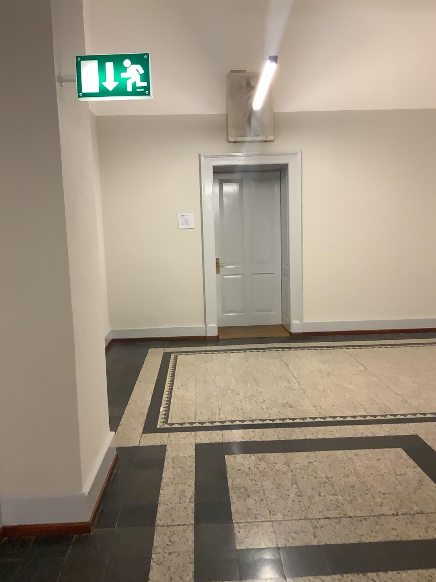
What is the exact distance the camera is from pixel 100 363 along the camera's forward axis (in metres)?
2.87

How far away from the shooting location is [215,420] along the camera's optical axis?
3.77 metres

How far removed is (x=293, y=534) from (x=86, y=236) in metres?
1.92

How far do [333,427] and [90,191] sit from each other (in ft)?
7.89

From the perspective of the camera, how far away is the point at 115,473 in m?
2.99

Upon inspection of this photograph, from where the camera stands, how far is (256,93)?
477 centimetres

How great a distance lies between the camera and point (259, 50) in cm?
466

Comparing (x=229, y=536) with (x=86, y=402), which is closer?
(x=229, y=536)

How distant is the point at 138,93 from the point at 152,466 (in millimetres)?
2205

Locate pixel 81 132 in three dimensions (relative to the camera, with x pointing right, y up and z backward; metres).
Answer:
(-0.77, 0.86, -2.73)

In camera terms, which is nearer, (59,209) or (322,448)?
(59,209)

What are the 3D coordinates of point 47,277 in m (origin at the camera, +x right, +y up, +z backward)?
(-0.83, 0.04, -2.35)

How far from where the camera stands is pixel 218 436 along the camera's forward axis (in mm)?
3477

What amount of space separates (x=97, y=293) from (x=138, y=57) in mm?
1327

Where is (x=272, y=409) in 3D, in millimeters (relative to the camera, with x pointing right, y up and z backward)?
(457, -1025, -3973)

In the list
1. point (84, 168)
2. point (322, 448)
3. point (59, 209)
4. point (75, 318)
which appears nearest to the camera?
point (59, 209)

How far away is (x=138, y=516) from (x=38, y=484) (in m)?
0.54

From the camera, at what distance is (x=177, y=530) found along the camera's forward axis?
2430mm

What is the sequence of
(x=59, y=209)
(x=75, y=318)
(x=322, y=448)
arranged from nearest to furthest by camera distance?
(x=59, y=209)
(x=75, y=318)
(x=322, y=448)

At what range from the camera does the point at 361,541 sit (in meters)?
2.32

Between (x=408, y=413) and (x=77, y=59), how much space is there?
3387 millimetres

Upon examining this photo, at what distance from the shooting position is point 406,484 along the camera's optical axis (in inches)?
110
